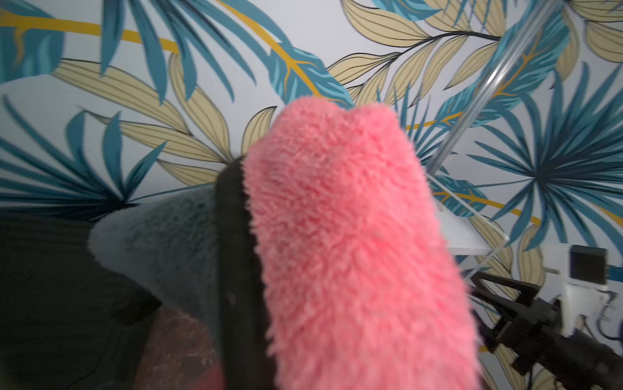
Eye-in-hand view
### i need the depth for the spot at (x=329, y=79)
513 mm

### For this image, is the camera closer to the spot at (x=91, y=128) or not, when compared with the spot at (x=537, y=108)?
Yep

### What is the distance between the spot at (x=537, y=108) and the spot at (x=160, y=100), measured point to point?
930 mm

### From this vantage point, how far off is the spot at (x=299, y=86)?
495 mm

